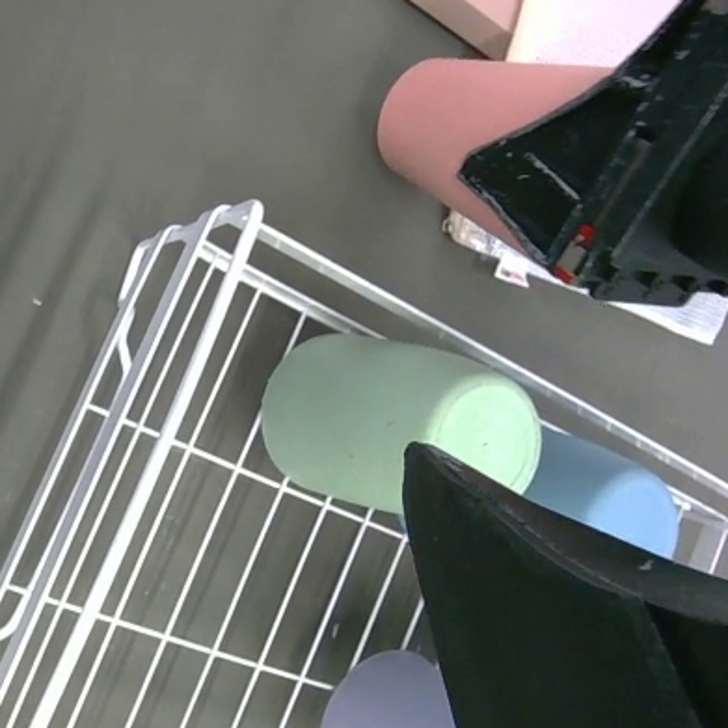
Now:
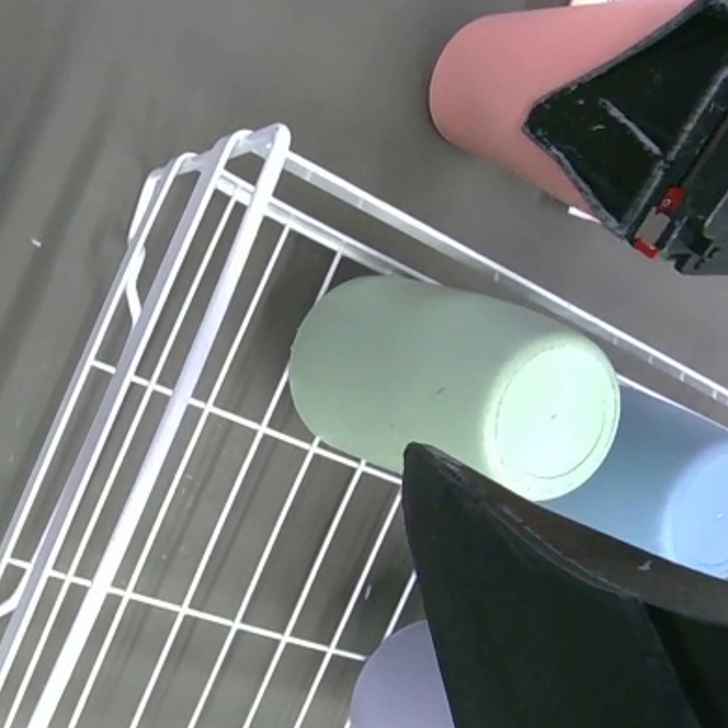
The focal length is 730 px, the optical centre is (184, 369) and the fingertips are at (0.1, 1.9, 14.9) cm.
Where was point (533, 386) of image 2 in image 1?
[467, 417]
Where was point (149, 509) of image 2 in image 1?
[135, 543]
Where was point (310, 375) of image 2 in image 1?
[279, 416]
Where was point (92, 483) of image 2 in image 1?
[85, 516]
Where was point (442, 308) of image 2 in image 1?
[391, 357]
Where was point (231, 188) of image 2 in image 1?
[211, 257]
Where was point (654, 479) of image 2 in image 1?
[574, 503]
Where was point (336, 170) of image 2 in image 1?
[301, 239]
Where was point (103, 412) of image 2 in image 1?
[97, 450]
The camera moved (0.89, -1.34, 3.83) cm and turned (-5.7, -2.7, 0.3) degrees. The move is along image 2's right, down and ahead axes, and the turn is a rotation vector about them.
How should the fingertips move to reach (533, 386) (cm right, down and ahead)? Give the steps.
Same point in image 1: (467, 417)
Lens distortion: small
Corrected for the turn = (467, 417) rotated by (5.7, 2.7, -0.3) degrees = (507, 343)
Parallax in y = 343 - 386 = -43 px
Pixels from centre = 343 - 369 = -26 px
Depth = (focal length * move down - pixels from centre * move ahead) / parallax = (730 * (-1.34) - (-26) * 3.83) / (-43) = (-978.2 - (-99.58)) / (-43) = -878.62 / (-43) = 20.4 cm
Right of the camera = (x - centre x) * depth / focal length = (533 - 184) * 20.4 / 730 = 9.8 cm
Down from the camera = (y - centre y) * depth / focal length = (386 - 369) * 20.4 / 730 = 0.5 cm
Offset = (right, down, depth) - fingertips = (9.8, 0.5, 20.4) - (0.1, 1.9, 14.9) = (9.7, -1.4, 5.5) cm
If I closed now, would that point be between the fingertips? no
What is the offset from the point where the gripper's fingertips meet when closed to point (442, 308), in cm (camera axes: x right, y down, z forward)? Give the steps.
Same point in image 1: (391, 357)
Lens distortion: small
Corrected for the turn = (391, 357) rotated by (5.7, 2.7, -0.3) degrees = (430, 282)
Parallax in y = 282 - 308 = -26 px
Pixels from centre = 282 - 369 = -87 px
Depth = (focal length * move down - pixels from centre * move ahead) / parallax = (730 * (-1.34) - (-87) * 3.83) / (-26) = (-978.2 - (-333.21)) / (-26) = -644.99 / (-26) = 24.8 cm
Right of the camera = (x - centre x) * depth / focal length = (442 - 184) * 24.8 / 730 = 8.8 cm
Down from the camera = (y - centre y) * depth / focal length = (308 - 369) * 24.8 / 730 = -2.1 cm
Offset = (right, down, depth) - fingertips = (8.8, -2.1, 24.8) - (0.1, 1.9, 14.9) = (8.7, -4.0, 9.9) cm
If I closed now, would that point be between the fingertips? no
